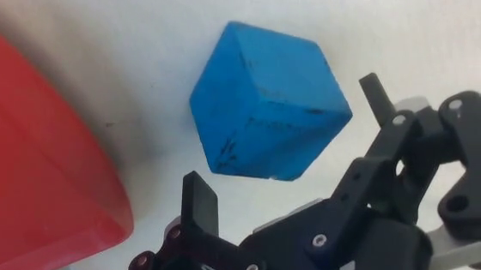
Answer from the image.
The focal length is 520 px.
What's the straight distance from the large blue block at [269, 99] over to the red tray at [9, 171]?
0.148 metres
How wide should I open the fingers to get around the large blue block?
0.075 metres
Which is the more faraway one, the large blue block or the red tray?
the red tray
